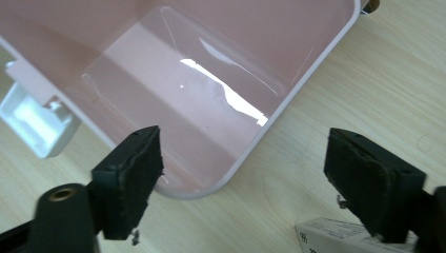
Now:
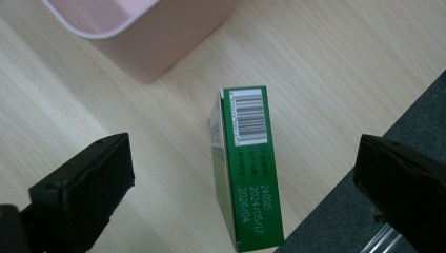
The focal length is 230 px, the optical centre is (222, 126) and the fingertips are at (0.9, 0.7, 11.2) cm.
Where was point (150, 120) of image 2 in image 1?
[223, 240]
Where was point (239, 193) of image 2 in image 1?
out of view
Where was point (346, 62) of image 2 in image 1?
[445, 126]
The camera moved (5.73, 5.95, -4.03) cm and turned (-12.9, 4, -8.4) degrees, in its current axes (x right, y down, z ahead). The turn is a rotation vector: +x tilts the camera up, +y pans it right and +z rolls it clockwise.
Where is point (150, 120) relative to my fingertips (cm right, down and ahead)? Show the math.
Match in image 1: (223, 240)
Lens distortion: small
Corrected for the turn = (223, 240) rotated by (12.9, -4, 8.4) degrees = (196, 179)
Disparity in y = 179 - 120 = 59 px
Pixels from centre = 179 - 126 = 53 px
Depth = (focal length · move down - pixels from centre · move ahead) / disparity = (230 · 5.95 - 53 · (-4.03)) / 59 = (1368.5 - (-213.59)) / 59 = 1582.09 / 59 = 26.8 cm
Right of the camera = (x - centre x) · depth / focal length = (150 - 222) · 26.8 / 230 = -8.4 cm
Down from the camera = (y - centre y) · depth / focal length = (120 - 126) · 26.8 / 230 = -0.7 cm
Offset = (right, down, depth) - fingertips = (-8.4, -0.7, 26.8) - (0.9, 0.7, 11.2) = (-9.3, -1.4, 15.6) cm
Between the fingers? no
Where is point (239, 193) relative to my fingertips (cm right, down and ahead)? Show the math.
Match in image 1: out of view, so can't triangulate
Depth ≈ 12.6 cm
Right of the camera = (x - centre x) · depth / focal length = (239 - 222) · 12.6 / 230 = 0.9 cm
Down from the camera = (y - centre y) · depth / focal length = (193 - 126) · 12.6 / 230 = 3.7 cm
Offset = (right, down, depth) - fingertips = (0.9, 3.7, 12.6) - (0.9, 0.7, 11.2) = (0.0, 3.0, 1.4) cm
Between the fingers? no
